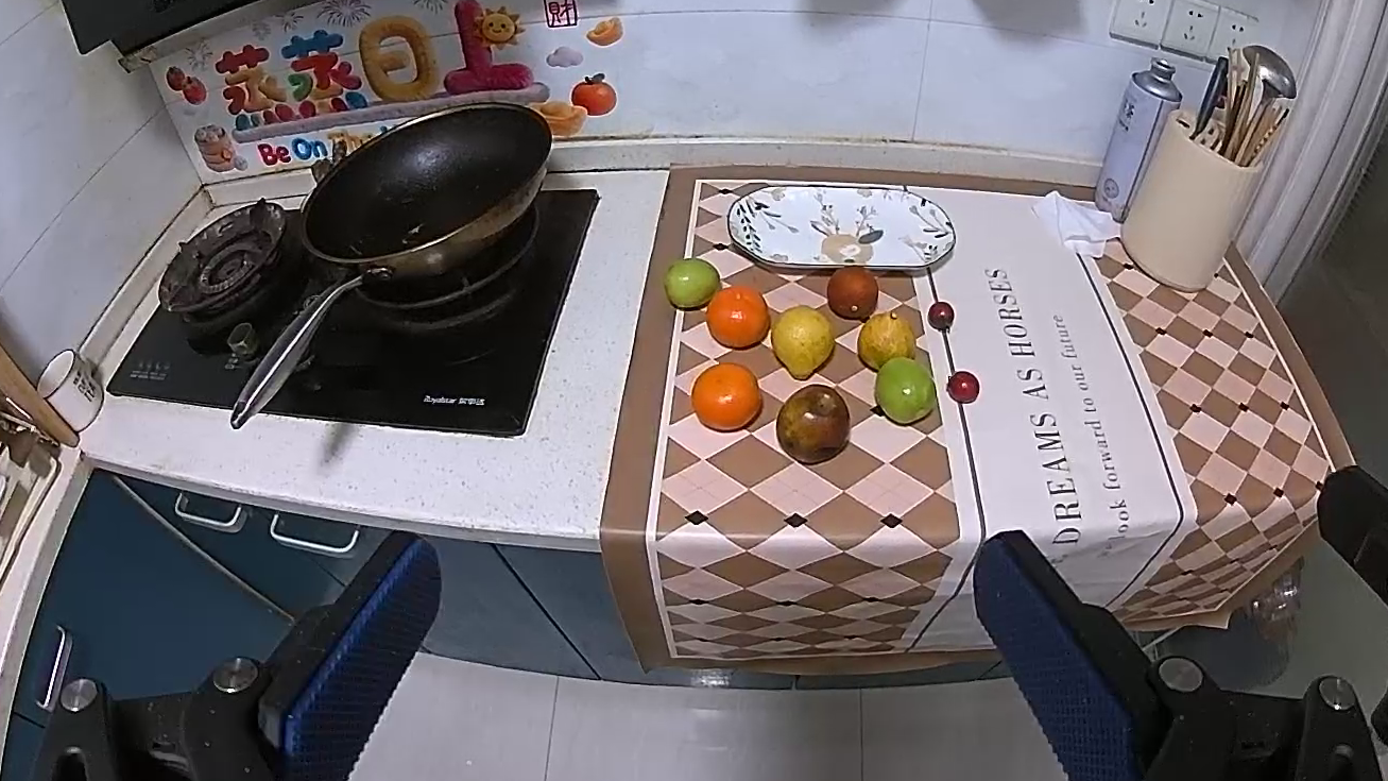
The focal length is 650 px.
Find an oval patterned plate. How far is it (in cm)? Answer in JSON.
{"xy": [785, 224], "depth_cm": 77.2}
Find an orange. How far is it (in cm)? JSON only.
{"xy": [726, 396], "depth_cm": 56.6}
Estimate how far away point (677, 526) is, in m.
0.518
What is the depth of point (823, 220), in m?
0.778
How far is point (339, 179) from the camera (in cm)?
68.7
